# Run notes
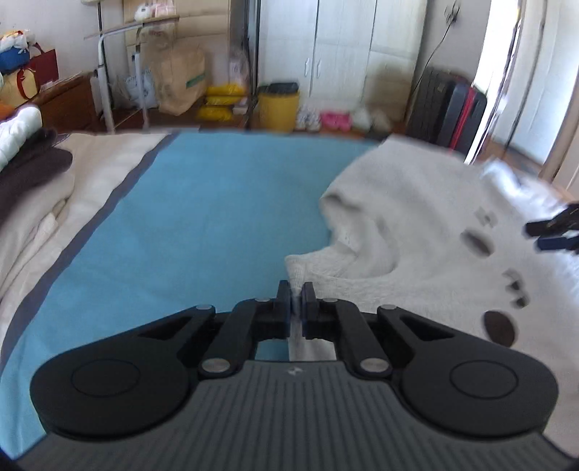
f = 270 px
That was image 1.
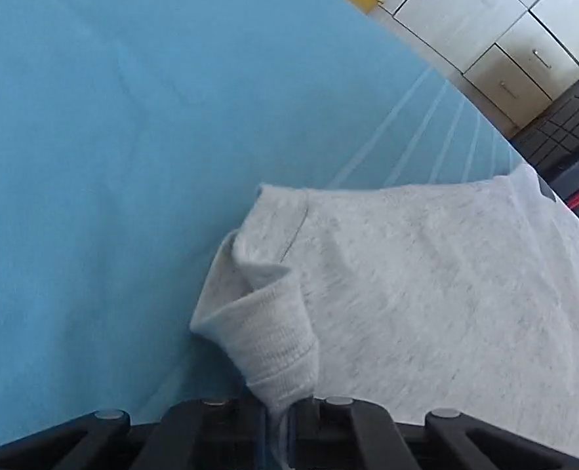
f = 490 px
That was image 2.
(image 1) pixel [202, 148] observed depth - 42.7 cm.
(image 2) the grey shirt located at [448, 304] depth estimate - 22.4 cm.
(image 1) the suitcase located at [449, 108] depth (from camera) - 85.2 cm.
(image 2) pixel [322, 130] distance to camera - 30.3 cm.
